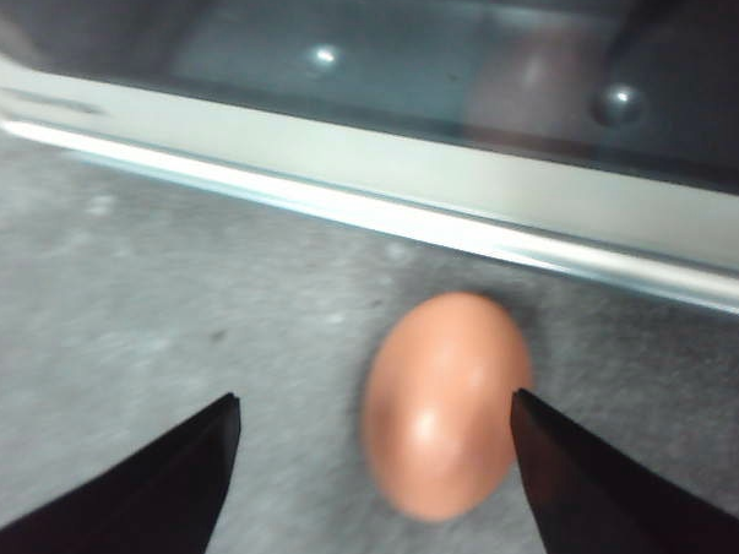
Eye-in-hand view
pixel x=461, y=383 distance from viewpoint ... 139 mm
depth offset pixel x=419, y=267 relative to pixel x=412, y=365 ... 43 mm
pixel x=398, y=294 camera depth ... 183 mm
